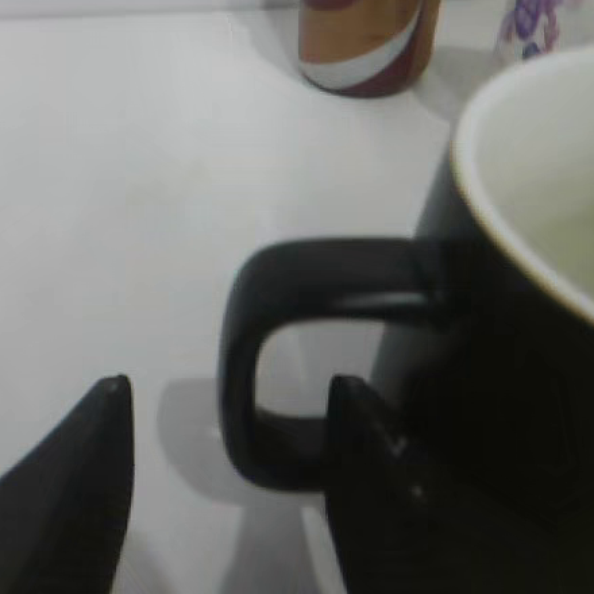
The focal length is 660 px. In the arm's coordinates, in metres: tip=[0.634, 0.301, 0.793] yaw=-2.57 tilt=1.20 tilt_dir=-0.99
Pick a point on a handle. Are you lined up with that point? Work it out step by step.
Handle: pixel (388, 280)
Going straight down, the gripper lands at: (227, 443)
Offset right in the picture ≈ 0.023 m
Offset up in the picture ≈ 0.002 m
Picture right, in the arm's axes = (cos(yaw), sin(yaw)) = (cos(-2.57), sin(-2.57)) = (-0.841, -0.541)
Picture up, in the arm's axes = (-sin(yaw), cos(yaw)) = (0.541, -0.841)
Move = offset right × picture right + offset up × picture up = 0.023 × (-0.841, -0.541) + 0.002 × (0.541, -0.841) = (-0.018, -0.014) m
Goal = tip + move = (0.634, 0.301) + (-0.018, -0.014) = (0.616, 0.287) m
Distance to move = √((-0.018)² + (-0.014)²) = 0.023 m
Lined up (within 0.02 m)? 0.023 ≥ 0.02, so no
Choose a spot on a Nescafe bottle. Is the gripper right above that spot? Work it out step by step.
Nescafe bottle: pixel (369, 12)
Going straight down, the gripper lands at: (227, 443)
Offset right in the picture ≈ 0.054 m
Offset up in the picture ≈ 0.179 m
Picture right, in the arm's axes = (cos(yaw), sin(yaw)) = (cos(-2.57), sin(-2.57)) = (-0.841, -0.541)
Picture up, in the arm's axes = (-sin(yaw), cos(yaw)) = (0.541, -0.841)
Move = offset right × picture right + offset up × picture up = 0.054 × (-0.841, -0.541) + 0.179 × (0.541, -0.841) = (0.051, -0.180) m
Goal = tip + move = (0.634, 0.301) + (0.051, -0.180) = (0.685, 0.121) m
Distance to move = √(0.051² + (-0.180)²) = 0.187 m
Lined up (within 0.02 m)? 0.187 ≥ 0.02, so no
